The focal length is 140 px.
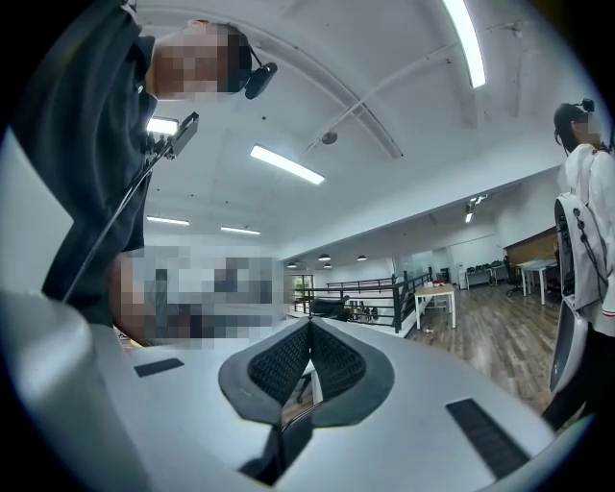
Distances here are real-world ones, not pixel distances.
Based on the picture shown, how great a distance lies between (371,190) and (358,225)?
2.678ft

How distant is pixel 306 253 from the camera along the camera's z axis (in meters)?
4.681

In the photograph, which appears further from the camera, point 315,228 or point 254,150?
point 315,228

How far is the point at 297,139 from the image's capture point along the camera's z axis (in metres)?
2.302

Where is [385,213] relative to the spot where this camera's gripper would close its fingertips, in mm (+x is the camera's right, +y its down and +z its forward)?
(1442, -660, 2525)

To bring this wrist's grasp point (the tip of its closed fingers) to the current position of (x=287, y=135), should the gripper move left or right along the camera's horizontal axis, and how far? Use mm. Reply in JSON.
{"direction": "left", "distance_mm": 433}

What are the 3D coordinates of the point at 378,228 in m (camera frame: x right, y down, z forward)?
(1.322, -0.333, 2.766)

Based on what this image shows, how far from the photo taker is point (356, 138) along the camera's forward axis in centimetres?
224.6

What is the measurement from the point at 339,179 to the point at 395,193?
4.605ft

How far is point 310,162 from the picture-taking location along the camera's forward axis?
2863 mm

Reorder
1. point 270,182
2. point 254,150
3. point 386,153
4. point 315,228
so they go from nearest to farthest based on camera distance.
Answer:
point 254,150 < point 386,153 < point 270,182 < point 315,228

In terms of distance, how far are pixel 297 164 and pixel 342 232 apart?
6.541ft

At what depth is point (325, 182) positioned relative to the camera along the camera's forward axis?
347.8cm

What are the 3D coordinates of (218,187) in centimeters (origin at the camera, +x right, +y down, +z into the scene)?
(-253.3, -153.4, 335.5)

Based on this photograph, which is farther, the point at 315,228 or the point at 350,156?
the point at 315,228

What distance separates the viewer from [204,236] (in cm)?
423.1

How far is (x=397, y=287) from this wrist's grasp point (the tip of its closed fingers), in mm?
2862

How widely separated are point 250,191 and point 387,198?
3.462 metres

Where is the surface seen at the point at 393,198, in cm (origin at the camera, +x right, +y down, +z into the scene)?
(157.2, -90.1, 253.3)

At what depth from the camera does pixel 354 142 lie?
2323mm

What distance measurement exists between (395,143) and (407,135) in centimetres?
27.8

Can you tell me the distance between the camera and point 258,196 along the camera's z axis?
3992 mm

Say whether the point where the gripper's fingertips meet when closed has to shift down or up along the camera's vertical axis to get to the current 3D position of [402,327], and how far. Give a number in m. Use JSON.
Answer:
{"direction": "down", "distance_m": 1.610}

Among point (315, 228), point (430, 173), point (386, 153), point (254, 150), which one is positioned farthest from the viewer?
point (315, 228)

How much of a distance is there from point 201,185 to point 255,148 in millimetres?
2777

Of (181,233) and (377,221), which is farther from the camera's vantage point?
(181,233)

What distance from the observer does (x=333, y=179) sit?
11.050ft
